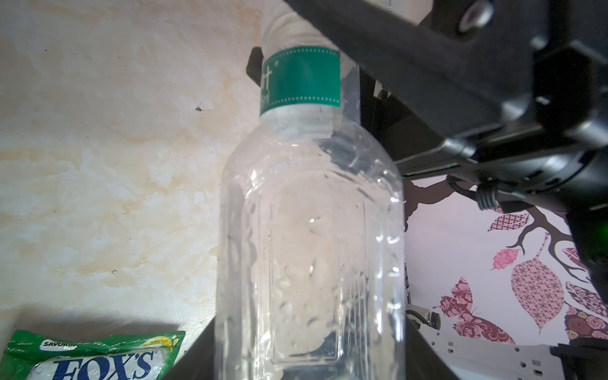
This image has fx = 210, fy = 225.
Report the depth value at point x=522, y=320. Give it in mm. 549 mm
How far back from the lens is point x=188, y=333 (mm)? 265 mm
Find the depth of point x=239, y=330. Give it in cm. 6.0 cm
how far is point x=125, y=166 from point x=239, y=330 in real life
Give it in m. 0.266 m
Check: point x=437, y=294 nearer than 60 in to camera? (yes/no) Yes
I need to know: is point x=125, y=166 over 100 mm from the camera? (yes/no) Yes
